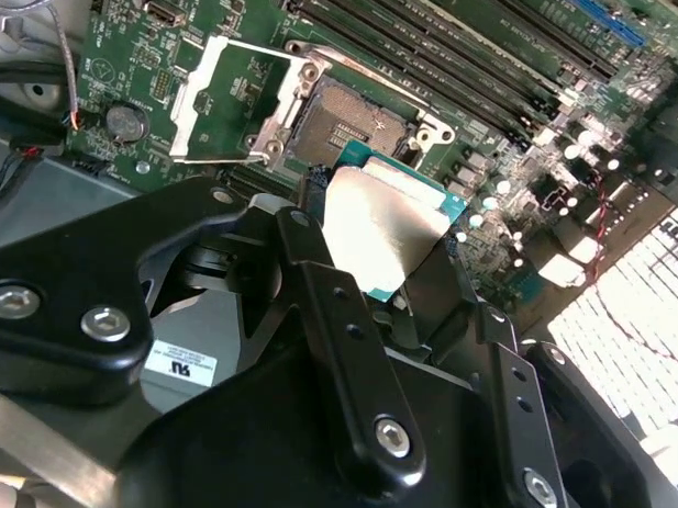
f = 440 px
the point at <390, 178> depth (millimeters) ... 139
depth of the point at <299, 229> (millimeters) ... 108
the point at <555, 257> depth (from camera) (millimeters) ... 257
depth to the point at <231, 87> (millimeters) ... 231
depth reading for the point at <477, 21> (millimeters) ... 208
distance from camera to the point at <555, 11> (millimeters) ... 207
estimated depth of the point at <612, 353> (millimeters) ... 226
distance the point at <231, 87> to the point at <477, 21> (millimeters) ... 129
